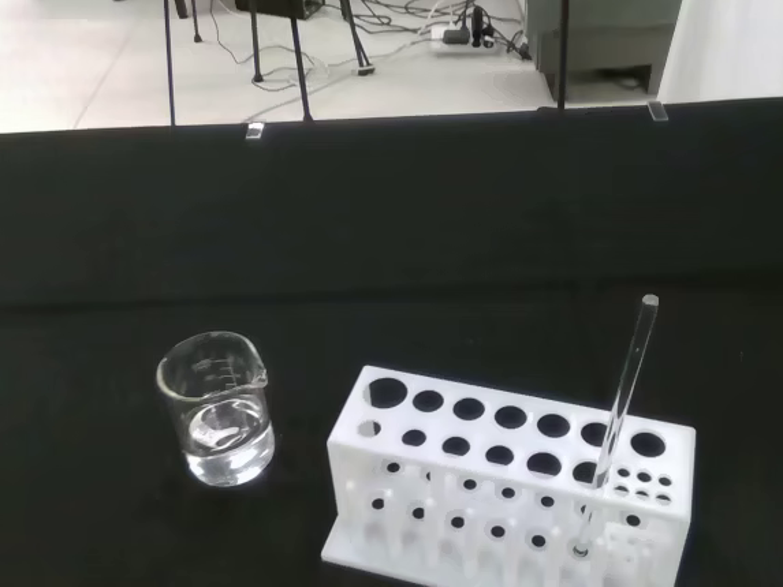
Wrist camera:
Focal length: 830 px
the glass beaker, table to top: 9.3 centimetres
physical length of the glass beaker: 11.4 centimetres
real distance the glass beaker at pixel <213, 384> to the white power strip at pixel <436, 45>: 249.0 centimetres
